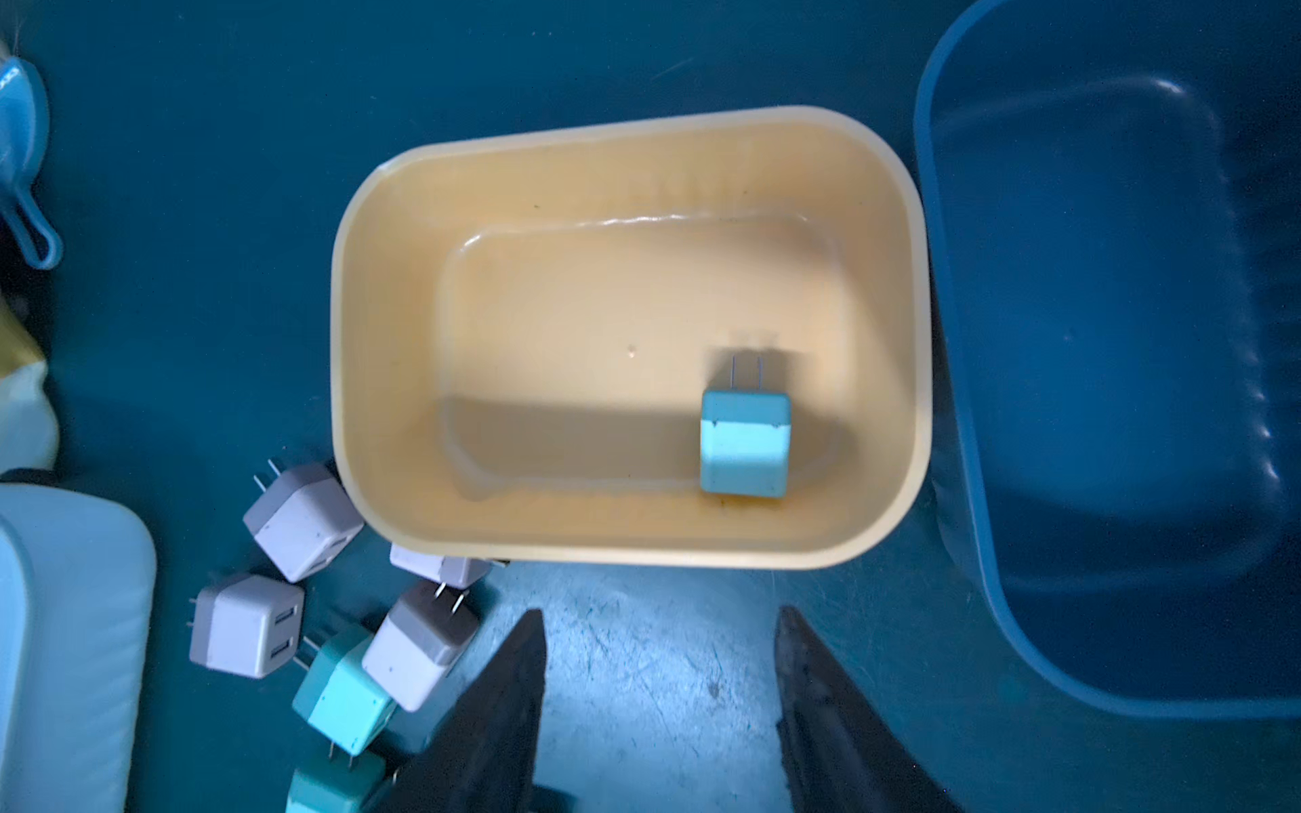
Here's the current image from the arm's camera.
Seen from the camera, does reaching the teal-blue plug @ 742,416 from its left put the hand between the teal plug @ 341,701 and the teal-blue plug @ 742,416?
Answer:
Yes.
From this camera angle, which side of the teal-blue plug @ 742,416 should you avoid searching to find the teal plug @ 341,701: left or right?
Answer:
Right.
